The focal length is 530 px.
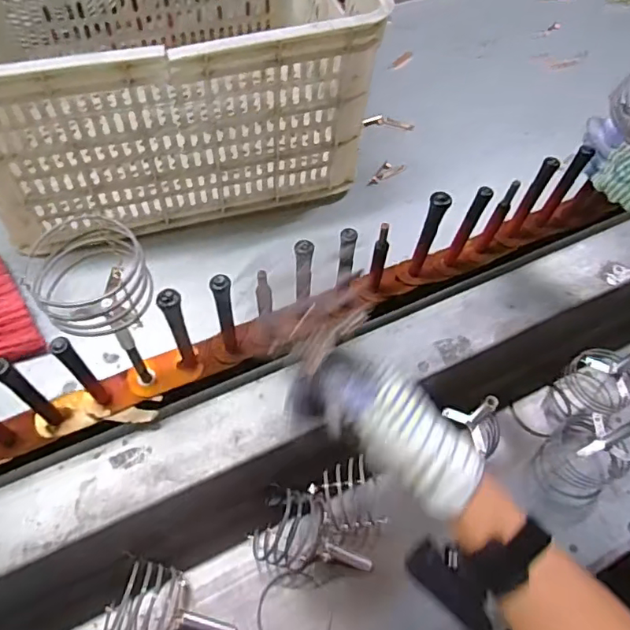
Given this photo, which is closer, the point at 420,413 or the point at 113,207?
the point at 420,413

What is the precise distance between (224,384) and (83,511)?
0.195 m

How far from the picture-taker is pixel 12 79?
1.580 ft

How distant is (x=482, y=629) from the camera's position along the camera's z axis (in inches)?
16.85

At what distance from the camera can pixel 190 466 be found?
58.5 cm

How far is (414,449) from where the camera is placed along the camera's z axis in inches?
15.79

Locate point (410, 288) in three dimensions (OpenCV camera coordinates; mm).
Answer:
(124, -36, 696)

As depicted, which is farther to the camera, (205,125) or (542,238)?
(542,238)

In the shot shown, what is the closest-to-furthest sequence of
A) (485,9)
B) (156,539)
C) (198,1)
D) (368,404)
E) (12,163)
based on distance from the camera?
1. (368,404)
2. (12,163)
3. (156,539)
4. (198,1)
5. (485,9)

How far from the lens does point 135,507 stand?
1.833 feet

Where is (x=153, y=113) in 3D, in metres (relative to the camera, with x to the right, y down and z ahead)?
(-0.186, -0.233, 0.580)

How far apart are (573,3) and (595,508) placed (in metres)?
0.969

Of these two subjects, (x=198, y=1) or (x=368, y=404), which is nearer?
(x=368, y=404)

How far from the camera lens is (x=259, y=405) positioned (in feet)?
2.052

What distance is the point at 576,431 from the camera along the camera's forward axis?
80.4 centimetres

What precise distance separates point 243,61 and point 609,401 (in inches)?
27.92

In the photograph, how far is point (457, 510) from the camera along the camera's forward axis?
15.95 inches

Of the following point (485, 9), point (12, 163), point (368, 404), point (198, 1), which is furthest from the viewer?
point (485, 9)

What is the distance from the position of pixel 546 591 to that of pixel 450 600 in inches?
3.14

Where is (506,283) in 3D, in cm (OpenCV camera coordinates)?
(25.9, -4.4, 72.9)

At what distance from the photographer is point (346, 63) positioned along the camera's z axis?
1.964ft

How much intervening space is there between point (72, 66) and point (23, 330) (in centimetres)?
30.9

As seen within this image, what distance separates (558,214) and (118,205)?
1.972ft
